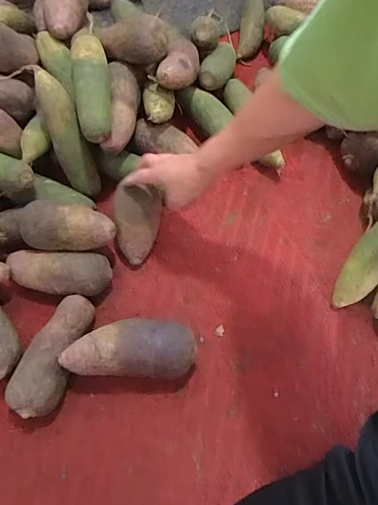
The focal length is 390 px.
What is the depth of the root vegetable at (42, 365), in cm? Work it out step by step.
Edges: (85, 298), (21, 418)
True size ≈ 18.9 cm
Size in the image = sqrt((85 - 21)^2 + (418 - 298)^2) = 136 px
Distance from the camera = focal length * true size / size in the image = 390 * 18.9 / 136 = 54.2 cm
